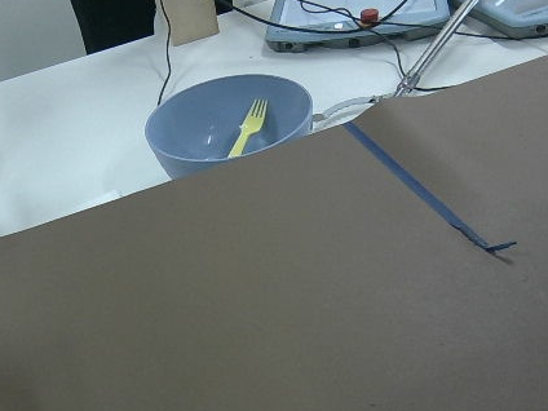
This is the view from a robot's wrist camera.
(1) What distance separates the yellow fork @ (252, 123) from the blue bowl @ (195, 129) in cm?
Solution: ~7 centimetres
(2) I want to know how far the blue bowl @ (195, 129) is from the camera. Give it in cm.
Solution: ~75 centimetres
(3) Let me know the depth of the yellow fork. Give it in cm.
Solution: ~75 centimetres
